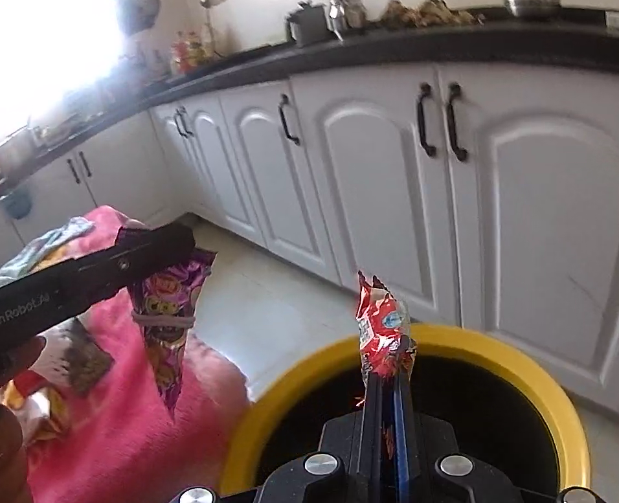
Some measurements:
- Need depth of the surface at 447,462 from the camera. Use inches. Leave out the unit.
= 2.9
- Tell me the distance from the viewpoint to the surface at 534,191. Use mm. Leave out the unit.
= 503
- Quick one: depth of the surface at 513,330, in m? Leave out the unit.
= 0.672
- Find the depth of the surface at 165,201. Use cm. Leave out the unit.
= 193.5
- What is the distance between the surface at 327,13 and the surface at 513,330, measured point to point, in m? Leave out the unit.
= 1.260
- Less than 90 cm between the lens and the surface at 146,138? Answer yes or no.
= No
